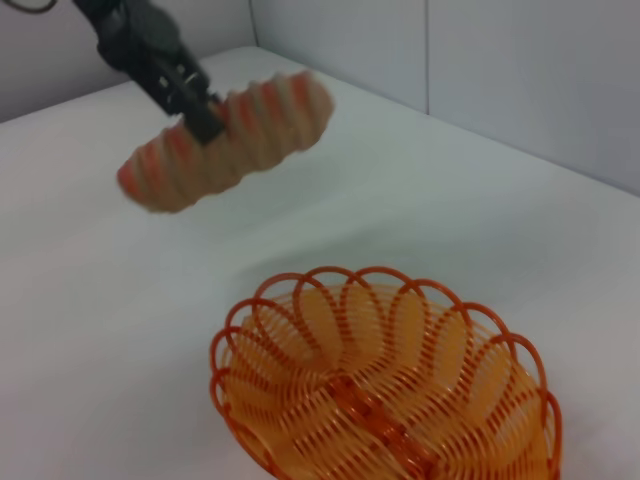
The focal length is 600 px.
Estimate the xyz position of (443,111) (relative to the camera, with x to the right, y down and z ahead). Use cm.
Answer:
(13.0, -14.5, 67.7)

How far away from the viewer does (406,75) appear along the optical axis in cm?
70.5

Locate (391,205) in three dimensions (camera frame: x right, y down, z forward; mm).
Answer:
(60, -33, 557)

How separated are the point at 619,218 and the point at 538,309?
13.3cm

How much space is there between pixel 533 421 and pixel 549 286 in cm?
13.9

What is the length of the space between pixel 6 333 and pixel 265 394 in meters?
0.233

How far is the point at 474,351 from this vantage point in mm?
384

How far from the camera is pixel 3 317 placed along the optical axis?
0.497m

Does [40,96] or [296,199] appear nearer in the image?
[296,199]

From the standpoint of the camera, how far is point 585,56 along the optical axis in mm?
506

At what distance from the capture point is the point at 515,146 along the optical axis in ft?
2.002

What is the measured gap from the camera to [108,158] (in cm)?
71.1

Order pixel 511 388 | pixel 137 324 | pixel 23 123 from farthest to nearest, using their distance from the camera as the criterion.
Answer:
pixel 23 123 → pixel 137 324 → pixel 511 388

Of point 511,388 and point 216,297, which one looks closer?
point 511,388

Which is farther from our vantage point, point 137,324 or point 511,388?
point 137,324

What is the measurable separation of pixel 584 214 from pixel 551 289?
0.341 feet

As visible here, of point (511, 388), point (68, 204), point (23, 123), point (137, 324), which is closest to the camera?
point (511, 388)

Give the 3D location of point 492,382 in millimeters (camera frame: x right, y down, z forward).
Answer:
(99, 84, 364)

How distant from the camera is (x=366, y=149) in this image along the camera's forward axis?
2.137 ft

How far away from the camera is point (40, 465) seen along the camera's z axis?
1.237 feet

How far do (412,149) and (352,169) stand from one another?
7.0 cm

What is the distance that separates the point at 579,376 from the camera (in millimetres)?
375

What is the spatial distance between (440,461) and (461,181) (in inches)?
11.96
